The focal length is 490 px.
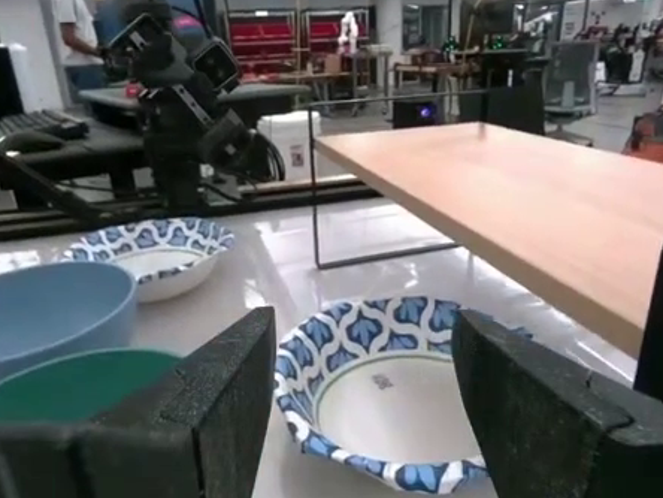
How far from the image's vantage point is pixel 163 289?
1.596 ft

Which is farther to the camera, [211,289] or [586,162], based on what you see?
[211,289]

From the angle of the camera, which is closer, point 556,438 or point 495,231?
point 556,438

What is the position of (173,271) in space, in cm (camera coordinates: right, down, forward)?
(-15.7, 2.2, 47.6)

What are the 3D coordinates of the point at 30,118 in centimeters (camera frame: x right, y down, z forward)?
(-86.8, -37.4, 135.2)

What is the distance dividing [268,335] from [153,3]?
558 mm

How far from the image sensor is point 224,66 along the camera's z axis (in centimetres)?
57.4

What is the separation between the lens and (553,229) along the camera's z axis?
25.5 cm

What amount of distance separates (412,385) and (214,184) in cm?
60.6

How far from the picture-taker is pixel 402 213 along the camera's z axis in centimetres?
78.2

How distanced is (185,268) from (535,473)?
44.8 centimetres

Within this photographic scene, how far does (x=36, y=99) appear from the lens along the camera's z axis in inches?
76.09

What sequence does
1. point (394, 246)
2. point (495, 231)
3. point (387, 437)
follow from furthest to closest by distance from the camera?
point (394, 246), point (387, 437), point (495, 231)

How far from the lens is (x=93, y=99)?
136.6 cm

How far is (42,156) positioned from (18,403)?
3.047ft

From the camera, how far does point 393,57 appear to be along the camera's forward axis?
13.838 feet

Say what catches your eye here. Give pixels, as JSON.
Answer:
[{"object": "shelf", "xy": [554, 192]}, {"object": "person", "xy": [73, 18]}]

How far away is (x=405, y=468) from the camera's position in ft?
0.813
